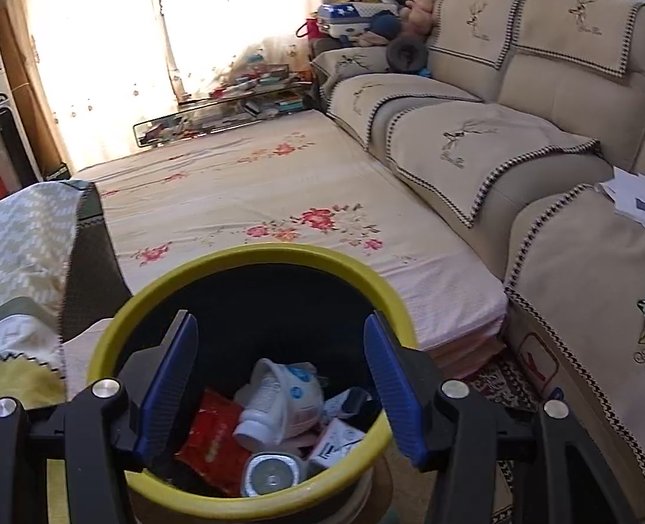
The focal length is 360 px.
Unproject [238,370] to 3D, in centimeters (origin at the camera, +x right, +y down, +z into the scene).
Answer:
(-8.9, 12.0, 37.4)

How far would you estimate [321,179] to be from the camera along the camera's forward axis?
1.46 meters

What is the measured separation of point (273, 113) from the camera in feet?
7.40

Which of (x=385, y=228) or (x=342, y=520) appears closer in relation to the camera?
(x=342, y=520)

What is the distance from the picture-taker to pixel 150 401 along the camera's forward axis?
0.07 meters

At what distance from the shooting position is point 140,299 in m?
0.28

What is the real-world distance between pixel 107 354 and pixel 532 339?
0.88 metres

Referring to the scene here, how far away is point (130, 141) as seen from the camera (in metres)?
2.40

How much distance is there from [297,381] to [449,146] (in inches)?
34.52

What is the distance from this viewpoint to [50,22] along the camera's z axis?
164.4 centimetres

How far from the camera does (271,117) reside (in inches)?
89.25

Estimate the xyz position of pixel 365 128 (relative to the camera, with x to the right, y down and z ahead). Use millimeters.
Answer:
(196, -570, 1483)

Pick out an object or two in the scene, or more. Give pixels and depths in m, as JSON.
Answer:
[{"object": "white bottle", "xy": [278, 395], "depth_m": 0.334}, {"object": "red wrapper", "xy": [213, 439], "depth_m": 0.305}, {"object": "round metal lid", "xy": [272, 474], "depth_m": 0.252}, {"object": "beige sofa", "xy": [548, 127], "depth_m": 0.951}, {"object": "floral-covered bed", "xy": [272, 204], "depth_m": 1.352}, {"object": "yellow-rimmed trash bin", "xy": [325, 492], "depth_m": 0.155}]

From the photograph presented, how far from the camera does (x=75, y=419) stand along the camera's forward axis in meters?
0.06

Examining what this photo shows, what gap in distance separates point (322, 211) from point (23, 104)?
240.5 cm

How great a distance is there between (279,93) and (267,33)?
1.738 ft

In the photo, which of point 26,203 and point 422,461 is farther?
point 26,203
